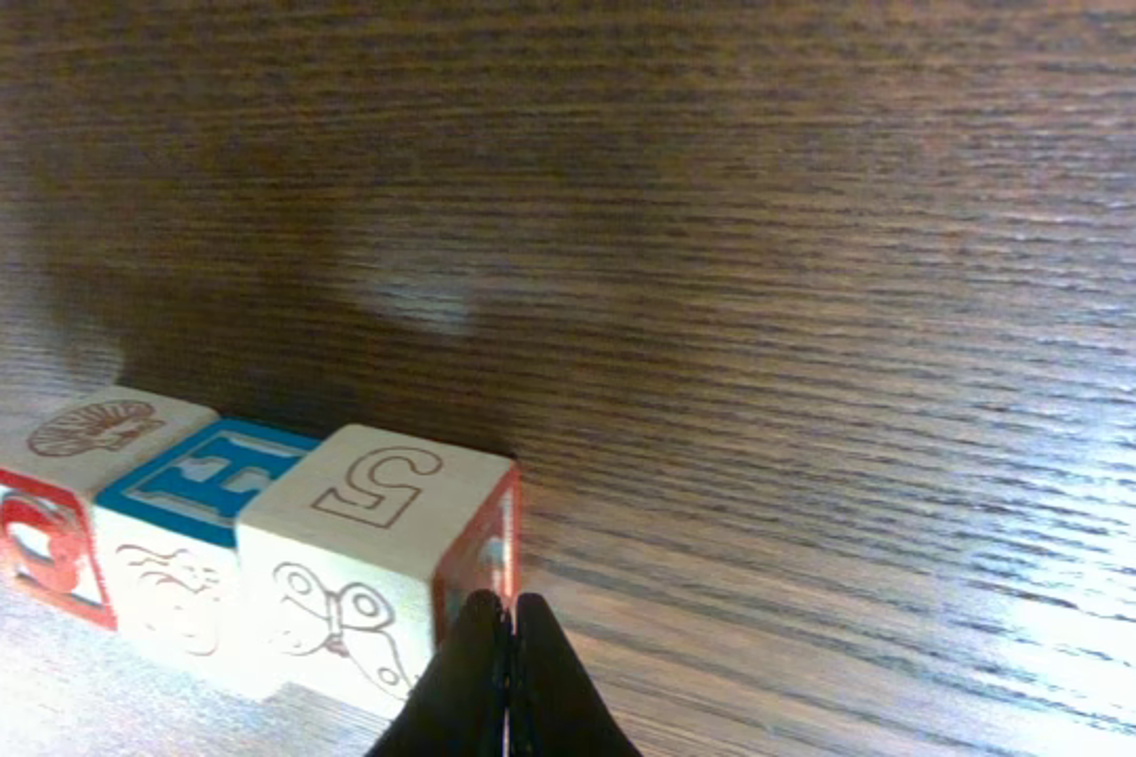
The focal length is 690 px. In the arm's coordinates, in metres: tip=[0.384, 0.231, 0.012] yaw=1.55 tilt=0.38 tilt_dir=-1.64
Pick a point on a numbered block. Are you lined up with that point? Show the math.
Numbered block: at (375, 551)
Where the gripper would land: (548, 543)
Gap right in the image ≈ -0.013 m
Gap up in the image ≈ 0.015 m
Image right, in the arm's axes = (cos(yaw), sin(yaw)) = (cos(1.55), sin(1.55)) = (0.021, 1.000)
Image up, in the arm's axes = (-sin(yaw), cos(yaw)) = (-1.000, 0.021)
Move = gap right × image right + gap up × image up = -0.013 × (0.021, 1.000) + 0.015 × (-1.000, 0.021) = (-0.015, -0.013) m
New position = tip + move = (0.384, 0.231) + (-0.015, -0.013) = (0.369, 0.218) m
Distance to move = √((-0.015)² + (-0.013)²) = 0.01985 m
Lined up (within 0.02 m)? 0.01985 < 0.02, so yes
